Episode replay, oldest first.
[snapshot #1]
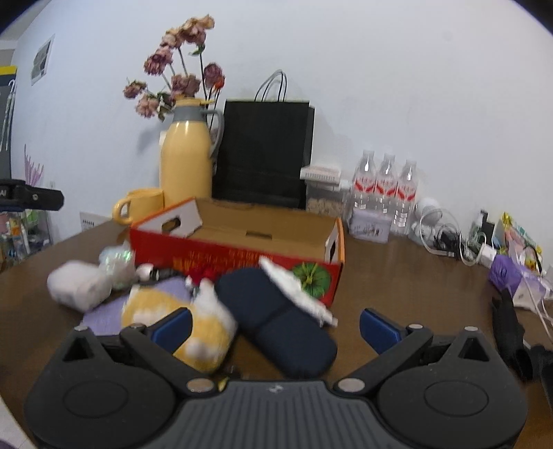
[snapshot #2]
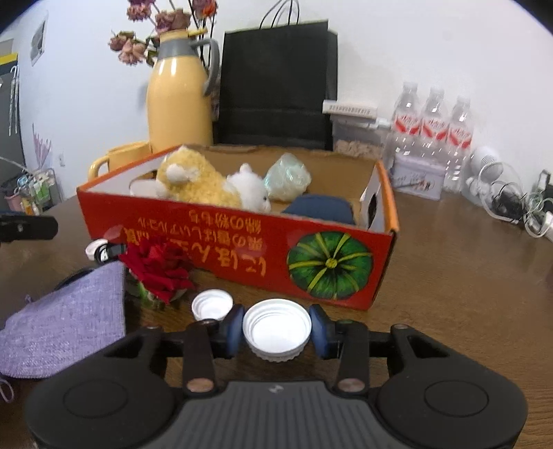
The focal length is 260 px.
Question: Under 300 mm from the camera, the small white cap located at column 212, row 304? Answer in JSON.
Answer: {"answer": true}

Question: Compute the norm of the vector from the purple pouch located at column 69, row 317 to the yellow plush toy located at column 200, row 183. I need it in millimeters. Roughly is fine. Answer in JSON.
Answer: {"answer_mm": 167}

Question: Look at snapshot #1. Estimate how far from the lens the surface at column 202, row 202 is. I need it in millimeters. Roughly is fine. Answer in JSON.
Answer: {"answer_mm": 559}

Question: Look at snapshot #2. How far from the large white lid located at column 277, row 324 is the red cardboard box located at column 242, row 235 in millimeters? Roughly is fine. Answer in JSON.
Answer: {"answer_mm": 76}

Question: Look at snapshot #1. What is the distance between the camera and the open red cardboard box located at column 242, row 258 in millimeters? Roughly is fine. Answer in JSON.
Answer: {"answer_mm": 331}

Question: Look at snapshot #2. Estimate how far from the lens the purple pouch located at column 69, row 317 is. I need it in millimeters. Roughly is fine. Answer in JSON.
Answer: {"answer_mm": 132}

